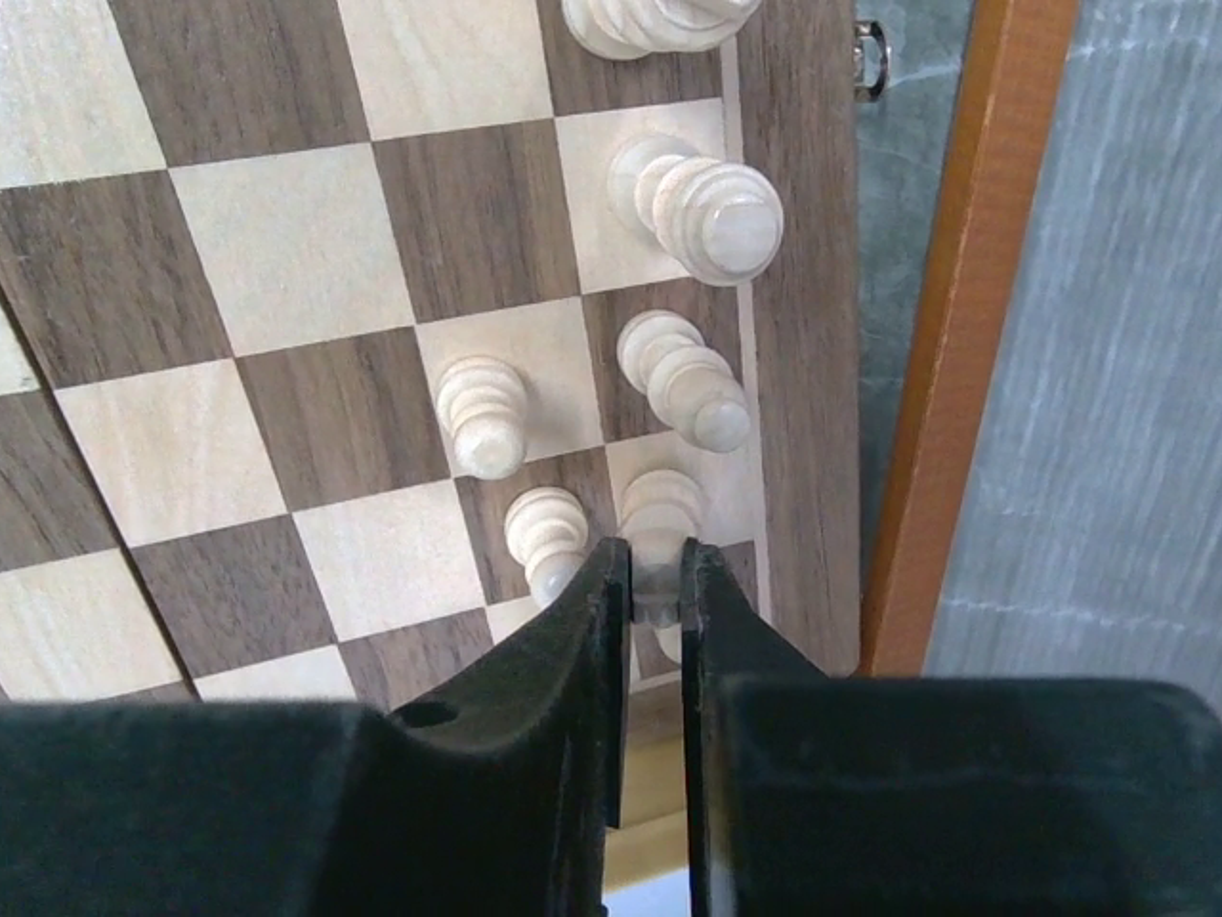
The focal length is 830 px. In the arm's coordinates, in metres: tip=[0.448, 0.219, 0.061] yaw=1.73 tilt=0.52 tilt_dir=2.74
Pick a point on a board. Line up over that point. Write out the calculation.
Board: at (251, 209)
Where the gripper would land: (634, 498)
Offset right in the picture: about -0.060 m
Offset up in the picture: about 0.060 m
Picture right, in the arm's axes = (cos(yaw), sin(yaw)) = (cos(1.73), sin(1.73)) = (-0.159, 0.987)
Picture up, in the arm's axes = (-sin(yaw), cos(yaw)) = (-0.987, -0.159)
Move = offset right * picture right + offset up * picture up = -0.060 * (-0.159, 0.987) + 0.060 * (-0.987, -0.159) = (-0.050, -0.069) m
Goal = tip + move = (0.448, 0.219) + (-0.050, -0.069) = (0.398, 0.150) m
Length of the move = sqrt((-0.050)^2 + (-0.069)^2) = 0.085 m
Lined up before the move (within 0.02 m)? 0.085 >= 0.02, so no
